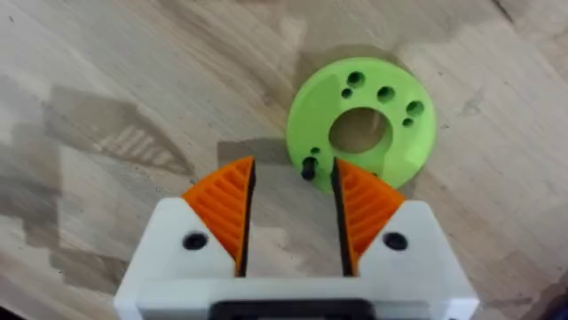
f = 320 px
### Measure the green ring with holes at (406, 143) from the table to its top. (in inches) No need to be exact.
Around 1 in.

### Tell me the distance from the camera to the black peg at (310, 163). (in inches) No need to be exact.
Around 8 in.

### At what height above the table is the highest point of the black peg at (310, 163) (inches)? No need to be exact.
Around 1 in.

